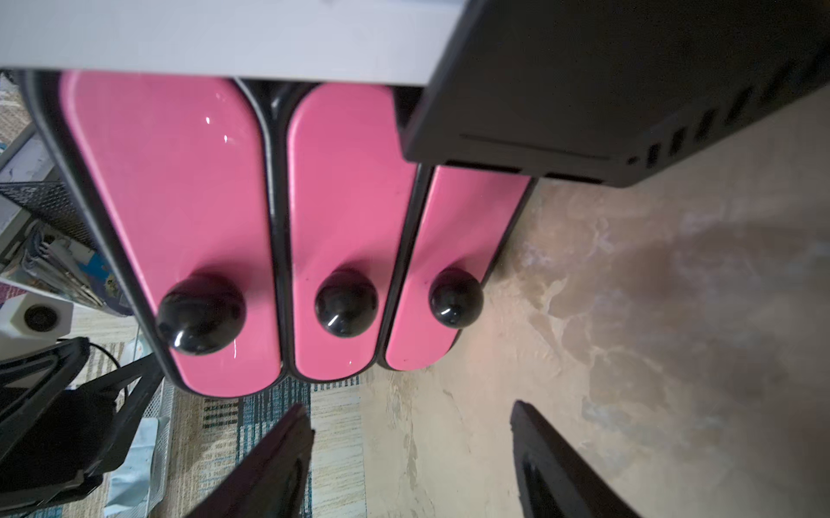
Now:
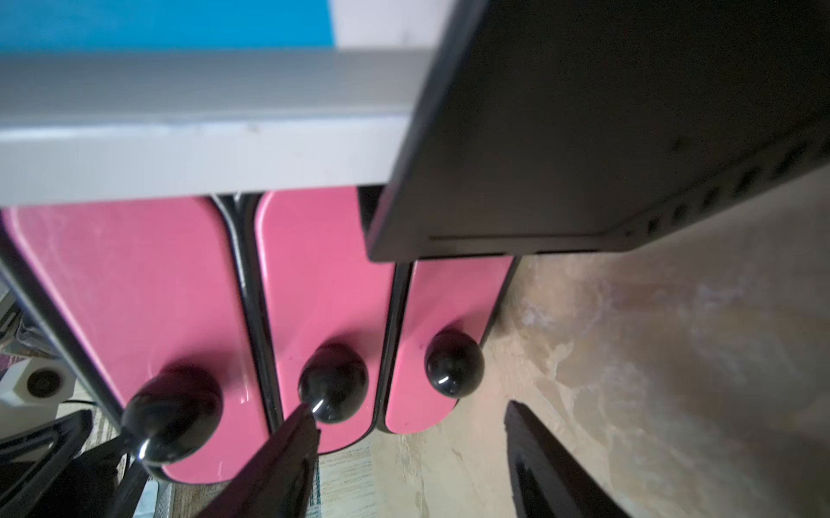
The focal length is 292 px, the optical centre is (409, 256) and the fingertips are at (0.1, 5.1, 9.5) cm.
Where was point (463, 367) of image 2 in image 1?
[463, 303]
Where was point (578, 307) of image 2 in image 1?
[575, 245]
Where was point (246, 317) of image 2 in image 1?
[270, 231]
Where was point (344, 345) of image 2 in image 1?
[357, 270]
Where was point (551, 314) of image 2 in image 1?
[549, 254]
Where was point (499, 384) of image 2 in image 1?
[494, 324]
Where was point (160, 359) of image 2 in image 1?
[189, 264]
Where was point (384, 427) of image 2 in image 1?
[383, 363]
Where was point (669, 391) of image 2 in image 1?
[650, 311]
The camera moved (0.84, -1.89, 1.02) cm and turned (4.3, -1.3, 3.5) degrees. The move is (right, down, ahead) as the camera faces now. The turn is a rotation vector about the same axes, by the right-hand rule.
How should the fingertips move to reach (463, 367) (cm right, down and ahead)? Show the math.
In image 1: (463, 303)
Lens distortion: small, but non-square pixels can throw off triangulation
Estimated depth ≈ 14.1 cm
Right of the camera ≈ 2.6 cm
Down from the camera ≈ 5.0 cm
Offset = (right, down, depth) - fingertips = (2.6, 5.0, 14.1) - (0.1, 5.1, 9.5) = (2.5, -0.1, 4.6) cm
Between the fingers? no
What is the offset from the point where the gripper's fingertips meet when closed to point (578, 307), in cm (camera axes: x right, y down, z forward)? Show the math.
In image 1: (575, 245)
Lens distortion: small, but non-square pixels can throw off triangulation
Estimated depth ≈ 11.9 cm
Right of the camera ≈ 6.9 cm
Down from the camera ≈ 1.9 cm
Offset = (right, down, depth) - fingertips = (6.9, 1.9, 11.9) - (0.1, 5.1, 9.5) = (6.8, -3.2, 2.4) cm
Between the fingers? no
